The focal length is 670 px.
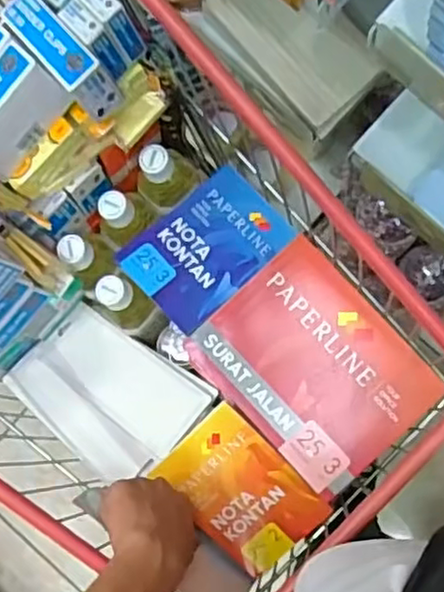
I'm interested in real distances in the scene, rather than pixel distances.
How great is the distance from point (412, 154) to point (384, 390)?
356mm

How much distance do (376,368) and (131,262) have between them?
26.3 cm

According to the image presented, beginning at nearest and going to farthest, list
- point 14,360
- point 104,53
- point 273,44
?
1. point 104,53
2. point 14,360
3. point 273,44

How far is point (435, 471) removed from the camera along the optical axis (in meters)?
1.218

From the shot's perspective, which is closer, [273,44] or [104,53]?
[104,53]

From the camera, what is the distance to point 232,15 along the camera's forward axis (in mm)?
856

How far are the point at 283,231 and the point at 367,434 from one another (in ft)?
0.730

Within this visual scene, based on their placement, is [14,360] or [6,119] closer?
[6,119]

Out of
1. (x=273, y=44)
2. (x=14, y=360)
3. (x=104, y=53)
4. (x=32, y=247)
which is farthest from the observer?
(x=273, y=44)

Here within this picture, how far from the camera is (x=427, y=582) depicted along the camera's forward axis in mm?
394

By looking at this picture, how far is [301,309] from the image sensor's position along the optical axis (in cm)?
65.5

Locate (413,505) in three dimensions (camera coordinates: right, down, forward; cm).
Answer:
(35.8, 39.3, 120.3)

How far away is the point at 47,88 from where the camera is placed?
0.607 metres

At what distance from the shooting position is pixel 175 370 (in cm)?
70.0

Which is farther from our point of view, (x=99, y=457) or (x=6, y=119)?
(x=99, y=457)

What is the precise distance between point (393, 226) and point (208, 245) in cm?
38.4

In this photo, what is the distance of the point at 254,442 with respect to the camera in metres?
0.633

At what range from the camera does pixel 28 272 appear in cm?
65.0

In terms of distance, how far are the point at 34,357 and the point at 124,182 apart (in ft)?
0.699

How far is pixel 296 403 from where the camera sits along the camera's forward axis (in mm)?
637

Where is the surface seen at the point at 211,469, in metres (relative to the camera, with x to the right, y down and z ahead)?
(-0.010, 0.169, 0.636)

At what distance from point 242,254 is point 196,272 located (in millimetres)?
50

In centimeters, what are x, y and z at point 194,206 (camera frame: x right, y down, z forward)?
(-2.8, -9.0, 70.8)
